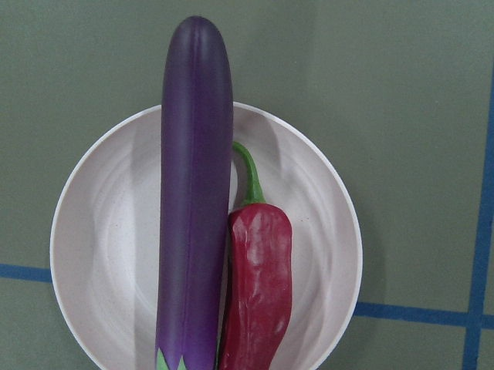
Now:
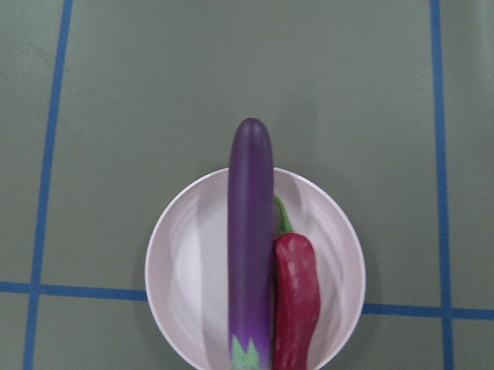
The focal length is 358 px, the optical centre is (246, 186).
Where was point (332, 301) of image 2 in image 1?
[313, 299]
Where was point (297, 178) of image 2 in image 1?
[274, 120]
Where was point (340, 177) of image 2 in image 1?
[339, 123]
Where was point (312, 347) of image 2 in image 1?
[282, 359]
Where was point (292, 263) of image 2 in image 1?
[253, 249]
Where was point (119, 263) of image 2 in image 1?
[27, 231]
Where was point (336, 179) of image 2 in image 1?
[334, 126]
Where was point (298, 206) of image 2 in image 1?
[275, 163]
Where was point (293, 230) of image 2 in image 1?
[264, 199]
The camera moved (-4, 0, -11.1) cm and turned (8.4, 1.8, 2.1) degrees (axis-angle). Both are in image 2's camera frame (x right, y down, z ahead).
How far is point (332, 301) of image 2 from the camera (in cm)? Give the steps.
Match in image 1: (313, 299)
Lens distortion: small
With the camera's turn undone = (313, 299) rotated by (-8.4, -1.8, -2.1) degrees = (310, 357)
Parallax in y = 357 - 301 = 56 px
Pixels from centre = 357 - 186 = 171 px
Depth = (focal length · move down - pixels from centre · move ahead) / parallax = (358 · 0 - 171 · (-11.1)) / 56 = (0 - (-1898.1)) / 56 = 1898.1 / 56 = 33.9 cm
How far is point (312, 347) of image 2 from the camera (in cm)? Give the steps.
Match in image 1: (282, 359)
Lens distortion: small
With the camera's turn undone = (282, 359) rotated by (-8.4, -1.8, -2.1) degrees = (281, 427)
Parallax in y = 427 - 347 = 80 px
Pixels from centre = 427 - 186 = 241 px
Depth = (focal length · move down - pixels from centre · move ahead) / parallax = (358 · 0 - 241 · (-11.1)) / 80 = (0 - (-2675.1)) / 80 = 2675.1 / 80 = 33.4 cm
